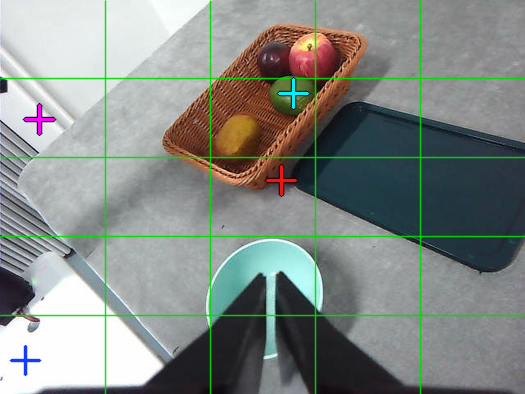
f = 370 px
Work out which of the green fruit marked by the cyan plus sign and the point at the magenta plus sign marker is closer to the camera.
the green fruit marked by the cyan plus sign
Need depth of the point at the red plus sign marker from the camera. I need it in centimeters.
50.6 cm
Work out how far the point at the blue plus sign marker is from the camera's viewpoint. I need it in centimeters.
47.1 cm
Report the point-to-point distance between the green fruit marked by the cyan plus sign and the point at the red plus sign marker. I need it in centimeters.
12.0 cm
